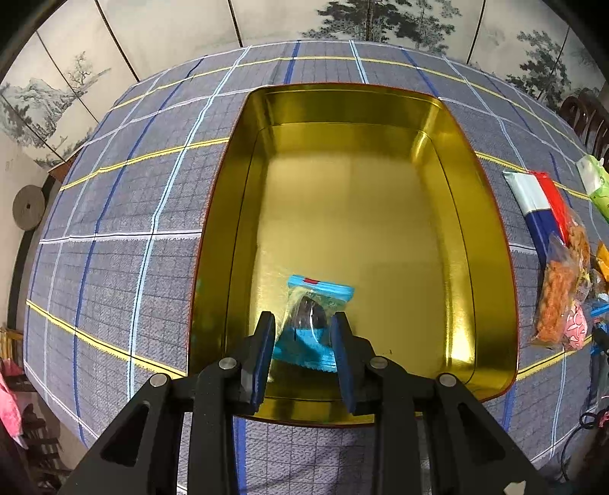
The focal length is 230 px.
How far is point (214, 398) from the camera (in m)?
0.060
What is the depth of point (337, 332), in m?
0.102
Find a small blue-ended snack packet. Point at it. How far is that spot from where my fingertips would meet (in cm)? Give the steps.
Where the fingertips would meet: at (303, 319), depth ≈ 13.1 cm
Small blue-ended snack packet: at (303, 341), depth ≈ 11.5 cm
Forward = object depth − fingertip depth = 11.5 − 13.1 = -1.6 cm
Right of the fingertips ≈ 0.0 cm
Down from the fingertips ≈ 0.8 cm
Total distance = √(forward² + right² + down²) = √((-1.6)² + 0.0² + 0.8²) = 1.8 cm
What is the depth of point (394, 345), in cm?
13.6
